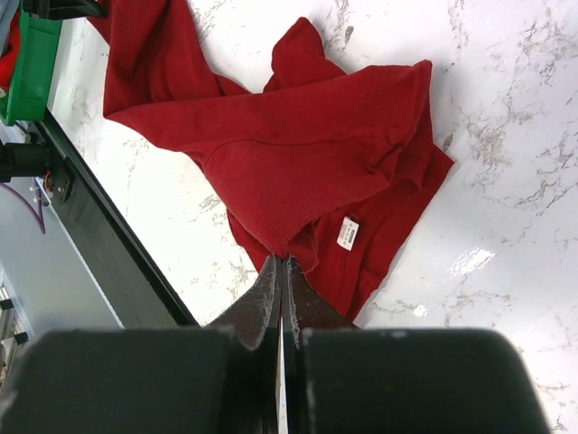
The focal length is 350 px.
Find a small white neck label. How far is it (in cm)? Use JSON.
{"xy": [349, 228], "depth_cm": 31.2}
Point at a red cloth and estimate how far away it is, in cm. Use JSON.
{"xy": [310, 153], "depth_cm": 30.8}
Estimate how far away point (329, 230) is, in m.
0.32
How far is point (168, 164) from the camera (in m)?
0.47
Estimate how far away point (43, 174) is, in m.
0.66
